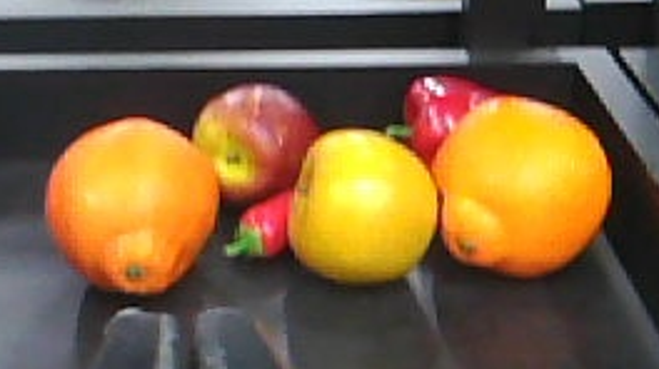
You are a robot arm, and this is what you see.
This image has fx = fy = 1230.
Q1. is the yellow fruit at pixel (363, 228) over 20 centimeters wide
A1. No

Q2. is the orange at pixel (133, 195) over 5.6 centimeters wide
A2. Yes

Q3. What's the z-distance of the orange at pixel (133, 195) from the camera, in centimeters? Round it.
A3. 65 centimeters

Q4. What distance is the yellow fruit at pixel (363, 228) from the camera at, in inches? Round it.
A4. 25 inches

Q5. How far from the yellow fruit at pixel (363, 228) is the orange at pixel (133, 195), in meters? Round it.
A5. 0.12 meters

